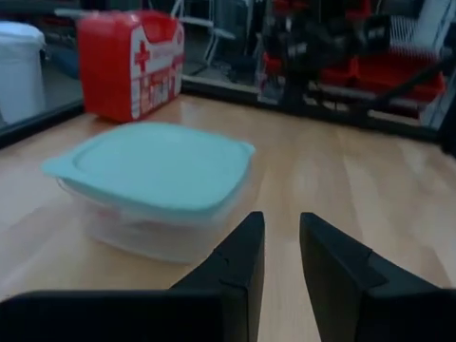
Q1. Is the gripper to the left of the lid at (x=167, y=166) in the image?
[A] No
[B] Yes
A1. A

Q2. Let me know the depth of the lid at (x=167, y=166).
[A] 218.4 centimetres
[B] 29.1 centimetres
[C] 56.9 centimetres
[D] 111.5 centimetres
A2. B

